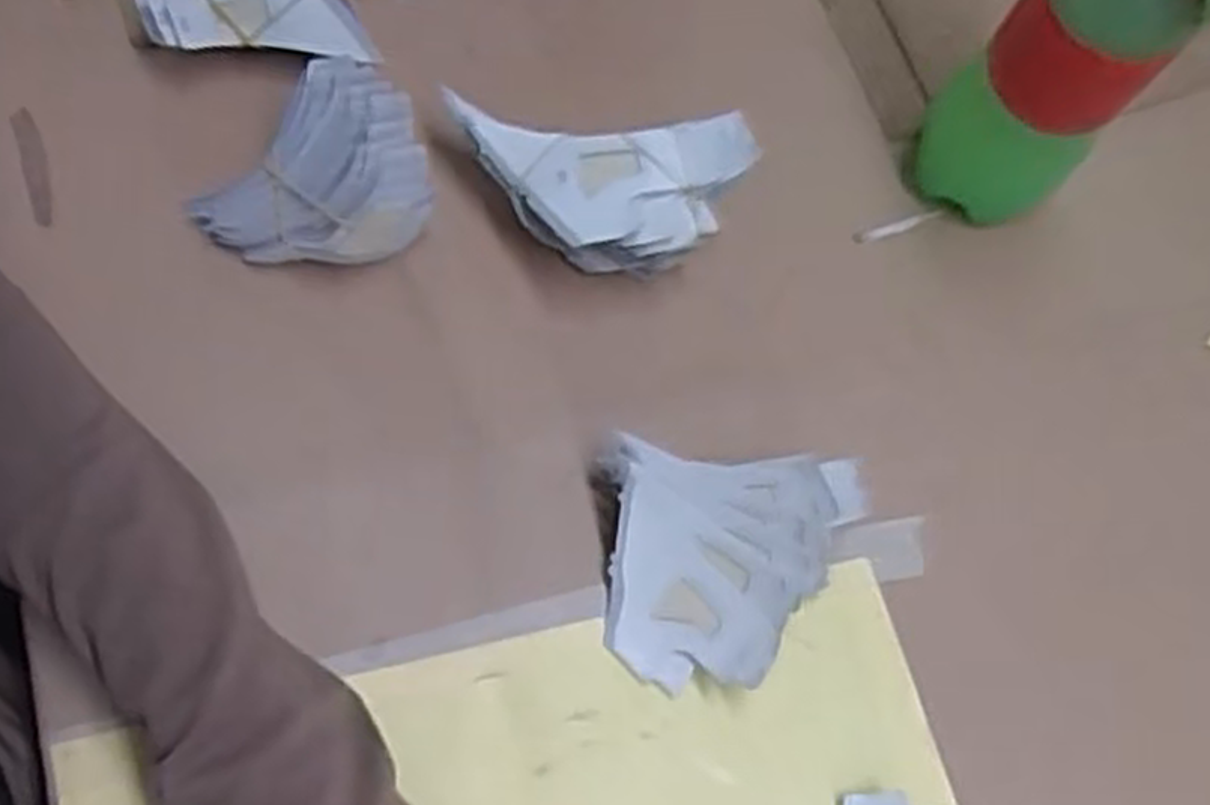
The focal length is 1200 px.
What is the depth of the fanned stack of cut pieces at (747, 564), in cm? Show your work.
Edge pixels: (596, 480), (859, 480)
Actual span ≈ 9.8 cm
Apparent span = 859 - 596 = 263 px
Distance from the camera = focal length * actual span / apparent span = 1200 * 9.8 / 263 = 44.7 cm
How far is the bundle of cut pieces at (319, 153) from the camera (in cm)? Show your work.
Edge pixels: (193, 203), (433, 202)
Actual span ≈ 9.5 cm
Apparent span = sqrt((433 - 193)^2 + (203 - 202)^2) = 240 px
Distance from the camera = focal length * actual span / apparent span = 1200 * 9.5 / 240 = 47.5 cm
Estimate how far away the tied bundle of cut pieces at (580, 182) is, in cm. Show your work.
Edge pixels: (446, 122), (758, 146)
Actual span ≈ 12.5 cm
Apparent span = sqrt((758 - 446)^2 + (146 - 122)^2) = 313 px
Distance from the camera = focal length * actual span / apparent span = 1200 * 12.5 / 313 = 47.9 cm
